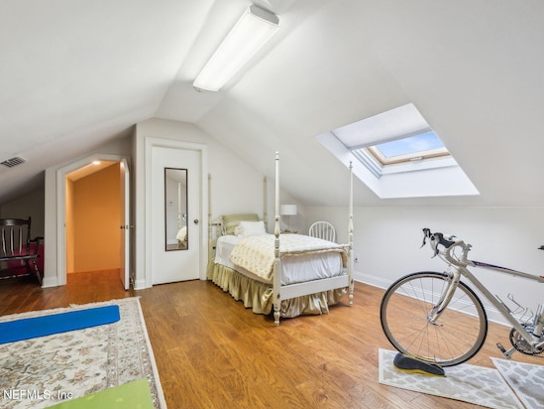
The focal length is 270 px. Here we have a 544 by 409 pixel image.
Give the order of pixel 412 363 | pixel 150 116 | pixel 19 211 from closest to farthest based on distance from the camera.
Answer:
pixel 412 363 → pixel 150 116 → pixel 19 211

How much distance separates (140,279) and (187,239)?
858 mm

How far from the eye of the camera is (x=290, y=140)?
11.8ft

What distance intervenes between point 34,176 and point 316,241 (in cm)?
422

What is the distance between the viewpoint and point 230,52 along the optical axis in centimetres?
225

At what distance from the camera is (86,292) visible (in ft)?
12.6

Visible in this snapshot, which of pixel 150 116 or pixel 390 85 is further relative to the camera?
pixel 150 116

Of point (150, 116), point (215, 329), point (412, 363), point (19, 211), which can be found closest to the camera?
point (412, 363)

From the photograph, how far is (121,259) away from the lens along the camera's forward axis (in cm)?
445

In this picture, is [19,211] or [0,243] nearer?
[0,243]

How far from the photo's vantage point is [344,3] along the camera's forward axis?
1.74m

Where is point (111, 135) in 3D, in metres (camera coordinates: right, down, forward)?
(-2.28, -0.98, 3.97)

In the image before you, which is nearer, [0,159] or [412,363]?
[412,363]

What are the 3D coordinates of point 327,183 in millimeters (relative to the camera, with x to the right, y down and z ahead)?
(832, -318, 4054)

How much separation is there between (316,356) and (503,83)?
7.66 ft

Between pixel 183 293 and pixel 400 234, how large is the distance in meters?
3.03

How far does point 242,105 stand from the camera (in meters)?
3.43

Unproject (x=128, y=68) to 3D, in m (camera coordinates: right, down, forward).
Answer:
(-1.10, -1.05, 2.14)

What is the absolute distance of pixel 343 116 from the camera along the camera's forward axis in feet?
9.07

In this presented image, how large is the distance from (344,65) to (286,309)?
238 centimetres

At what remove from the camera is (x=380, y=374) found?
1894 millimetres

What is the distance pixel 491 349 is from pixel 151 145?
4558 millimetres

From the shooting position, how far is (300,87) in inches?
105
